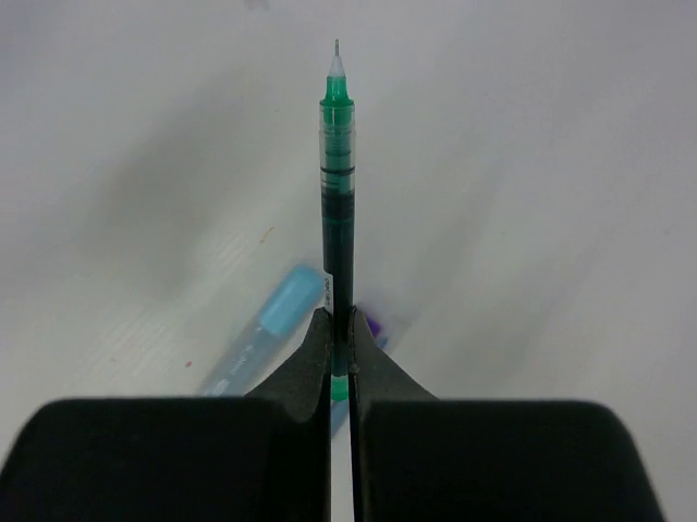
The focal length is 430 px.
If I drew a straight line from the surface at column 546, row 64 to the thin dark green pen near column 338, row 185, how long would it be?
26.3 centimetres
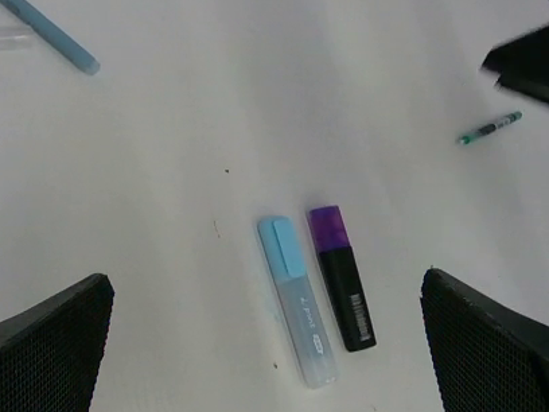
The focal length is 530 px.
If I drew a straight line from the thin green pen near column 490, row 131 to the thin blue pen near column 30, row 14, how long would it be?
43.3 centimetres
